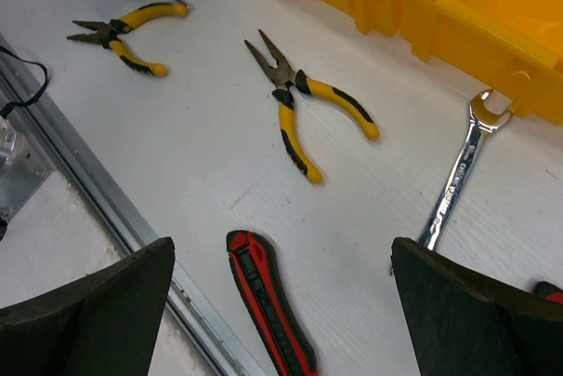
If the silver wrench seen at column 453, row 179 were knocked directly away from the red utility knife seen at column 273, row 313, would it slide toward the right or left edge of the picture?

Right.

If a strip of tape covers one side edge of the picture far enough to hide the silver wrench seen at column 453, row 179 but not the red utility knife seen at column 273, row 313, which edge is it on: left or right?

Right.

